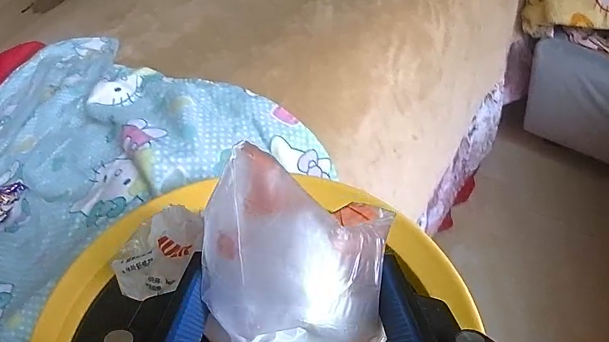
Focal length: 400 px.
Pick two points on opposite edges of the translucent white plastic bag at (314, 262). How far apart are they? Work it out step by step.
Actual size: about 4.8 cm
Edges: (202, 255), (381, 267)
Size in the image = sqrt((381 - 202)^2 + (267 - 255)^2) = 179 px
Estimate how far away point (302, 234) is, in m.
0.096
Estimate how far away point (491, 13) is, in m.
0.576
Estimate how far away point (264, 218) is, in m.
0.098
